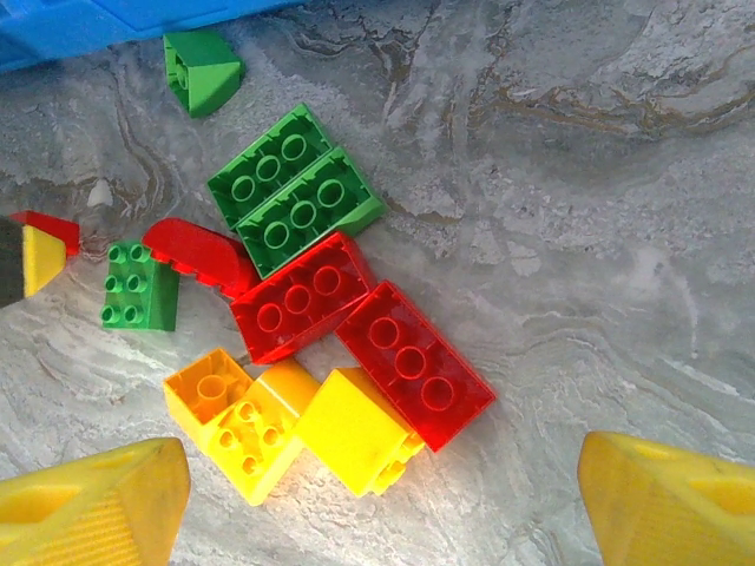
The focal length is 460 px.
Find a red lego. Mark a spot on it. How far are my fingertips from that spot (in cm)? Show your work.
Where the fingertips would meet: at (384, 457), depth ≈ 9.3 cm
Red lego: at (422, 376), depth ≈ 18.2 cm
Ahead = object depth - fingertip depth = 18.2 - 9.3 = 8.9 cm
Right of the fingertips ≈ 1.6 cm
Down from the fingertips ≈ 0.1 cm
Total distance = √(ahead² + right² + down²) = √(8.9² + 1.6² + 0.1²) = 9.0 cm
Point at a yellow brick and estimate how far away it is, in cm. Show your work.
Location: (349, 425)
Edges: (317, 392), (401, 474)
Apparent size = √((401 - 317)² + (474 - 392)²) = 117 px
Physical size ≈ 4.8 cm
Depth = focal length · physical size / apparent size = 460 · 4.8 / 117 = 18.9 cm
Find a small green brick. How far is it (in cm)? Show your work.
Location: (139, 283)
Edges: (137, 328), (144, 246)
Apparent size = √((144 - 137)² + (328 - 246)²) = 82 px
Physical size ≈ 4.3 cm
Depth = focal length · physical size / apparent size = 460 · 4.3 / 82 = 24.1 cm
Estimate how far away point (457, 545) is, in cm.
18.7
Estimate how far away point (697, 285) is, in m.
0.172
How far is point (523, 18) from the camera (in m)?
0.210
